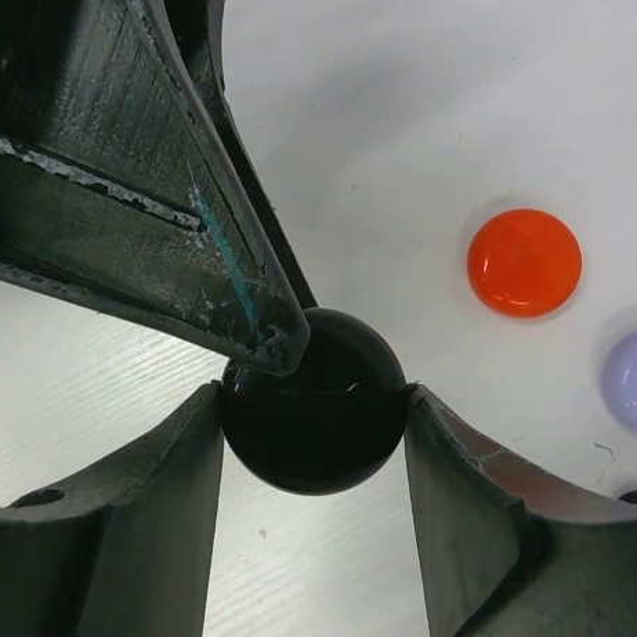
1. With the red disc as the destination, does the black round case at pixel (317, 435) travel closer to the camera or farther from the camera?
Farther
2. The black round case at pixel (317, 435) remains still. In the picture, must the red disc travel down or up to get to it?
Down
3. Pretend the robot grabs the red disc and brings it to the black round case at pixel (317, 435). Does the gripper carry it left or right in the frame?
Left
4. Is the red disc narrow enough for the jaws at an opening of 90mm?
Yes
